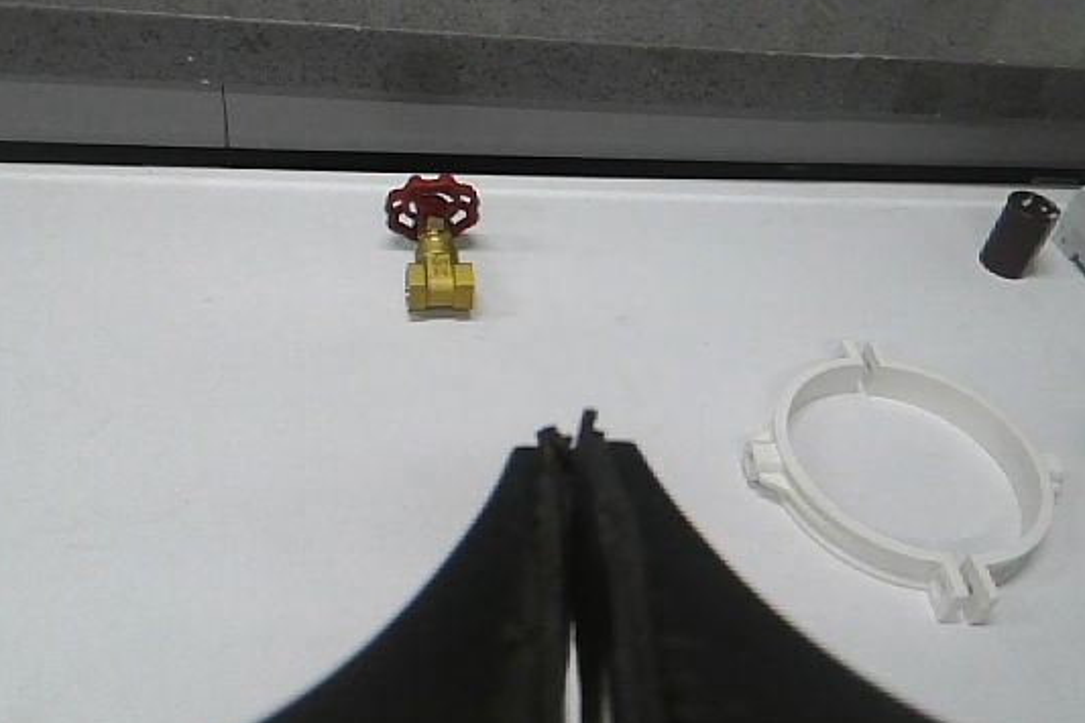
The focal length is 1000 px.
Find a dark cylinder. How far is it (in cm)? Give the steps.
Pixel: (1029, 214)
Edges: (998, 274), (1039, 195)
Apparent span = √((1039 - 998)² + (274 - 195)²) = 89 px
Physical span ≈ 5.2 cm
Depth = focal length · physical span / apparent span = 1000 · 5.2 / 89 = 58.4 cm
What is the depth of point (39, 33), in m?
0.523
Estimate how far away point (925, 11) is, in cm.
69.3
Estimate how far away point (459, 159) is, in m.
0.627
